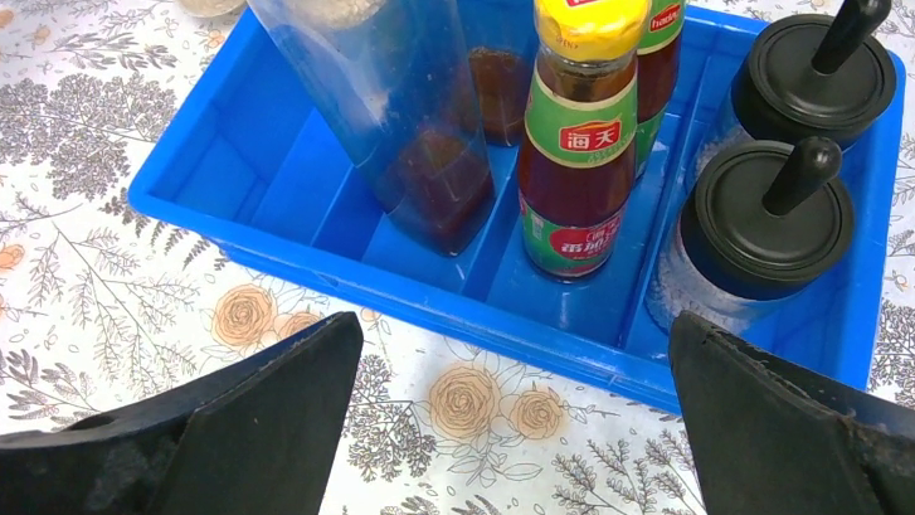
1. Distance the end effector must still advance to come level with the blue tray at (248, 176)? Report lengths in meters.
Still 0.170 m.
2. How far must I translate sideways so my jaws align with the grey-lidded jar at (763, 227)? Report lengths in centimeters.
Estimate: 9.5 cm right.
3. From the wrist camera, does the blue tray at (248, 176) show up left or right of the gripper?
Looks like left.
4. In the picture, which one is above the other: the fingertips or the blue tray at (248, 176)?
In the picture, the blue tray at (248, 176) is above the fingertips.
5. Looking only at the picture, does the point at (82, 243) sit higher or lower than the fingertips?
In the picture, the point at (82, 243) appears higher than the fingertips.
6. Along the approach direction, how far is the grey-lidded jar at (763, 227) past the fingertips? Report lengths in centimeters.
5.9 cm more.
